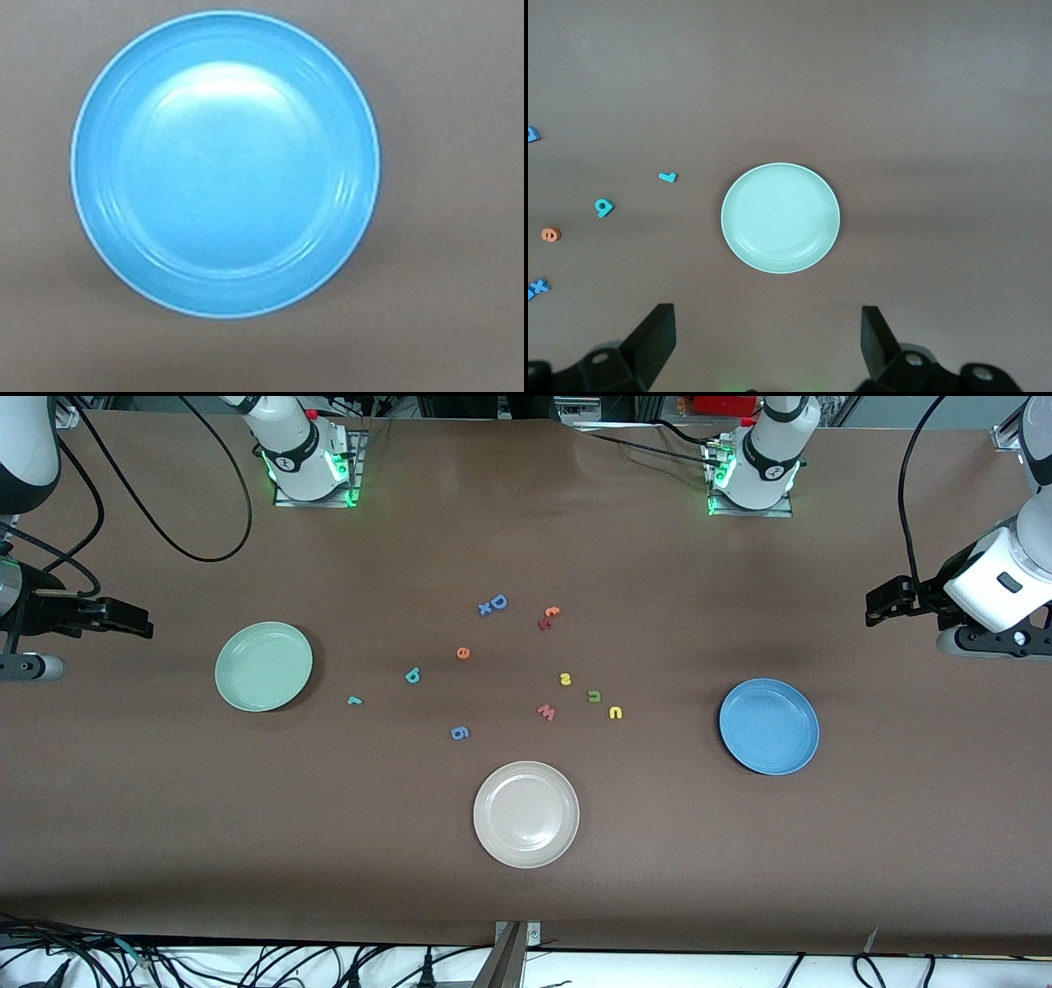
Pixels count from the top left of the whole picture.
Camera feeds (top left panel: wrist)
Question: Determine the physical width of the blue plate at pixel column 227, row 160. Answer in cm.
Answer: Somewhere near 19.9 cm.

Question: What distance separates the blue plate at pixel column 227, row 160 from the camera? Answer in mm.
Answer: Roughly 537 mm.

